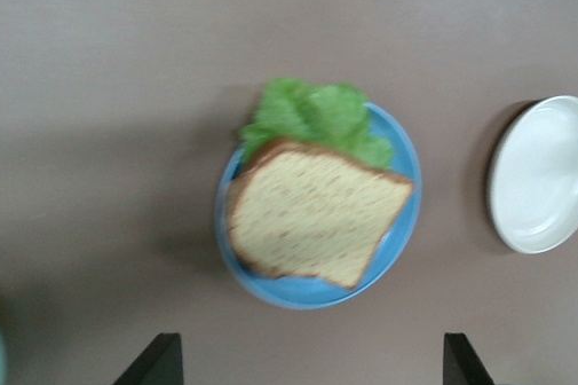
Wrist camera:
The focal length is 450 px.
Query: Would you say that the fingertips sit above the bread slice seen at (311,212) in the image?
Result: No.
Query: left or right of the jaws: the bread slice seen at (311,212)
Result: Left, that's it.
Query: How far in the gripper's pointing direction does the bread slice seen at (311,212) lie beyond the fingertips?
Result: 202 mm or so.
